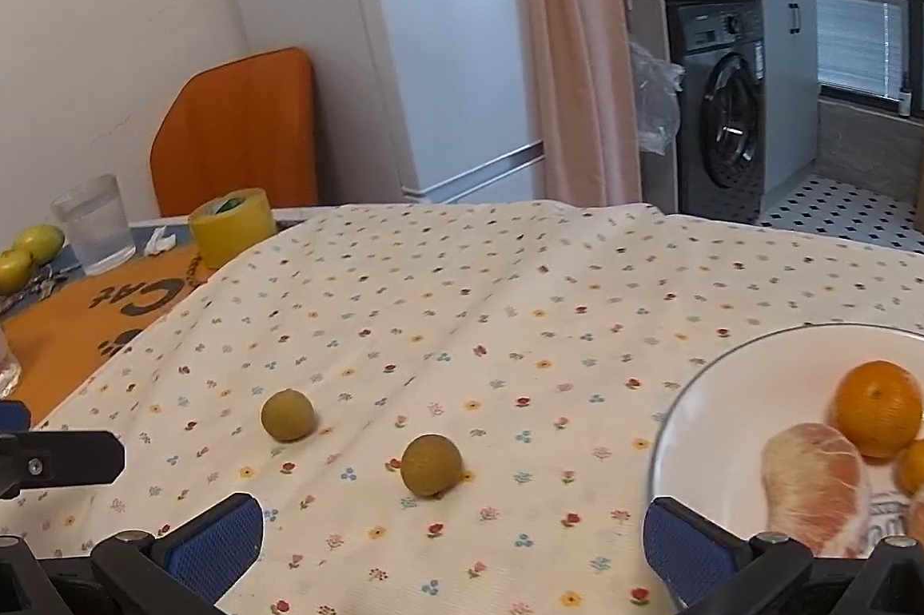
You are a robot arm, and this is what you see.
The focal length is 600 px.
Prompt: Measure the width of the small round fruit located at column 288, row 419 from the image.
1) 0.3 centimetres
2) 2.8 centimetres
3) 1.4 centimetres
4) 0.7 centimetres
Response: 2

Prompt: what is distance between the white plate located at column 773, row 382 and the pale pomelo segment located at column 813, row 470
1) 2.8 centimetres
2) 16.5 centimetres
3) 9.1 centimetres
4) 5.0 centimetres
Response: 4

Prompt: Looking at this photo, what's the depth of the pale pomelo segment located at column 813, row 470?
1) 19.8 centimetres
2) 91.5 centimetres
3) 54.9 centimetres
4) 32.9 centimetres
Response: 1

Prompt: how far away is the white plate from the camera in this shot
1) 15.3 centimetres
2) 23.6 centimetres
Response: 2

